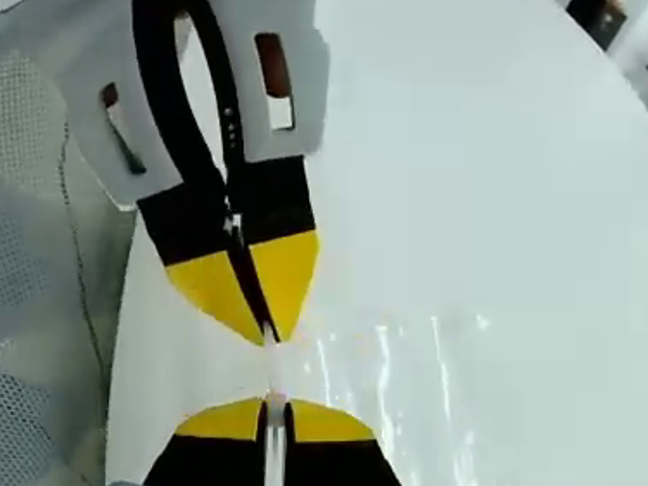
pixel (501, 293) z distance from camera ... 271 millimeters.
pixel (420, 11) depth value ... 492 millimeters.
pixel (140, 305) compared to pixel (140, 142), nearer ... Pixel (140, 142).
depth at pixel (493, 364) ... 241 millimeters.
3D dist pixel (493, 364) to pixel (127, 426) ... 248 millimeters.
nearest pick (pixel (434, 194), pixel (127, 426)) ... Pixel (127, 426).
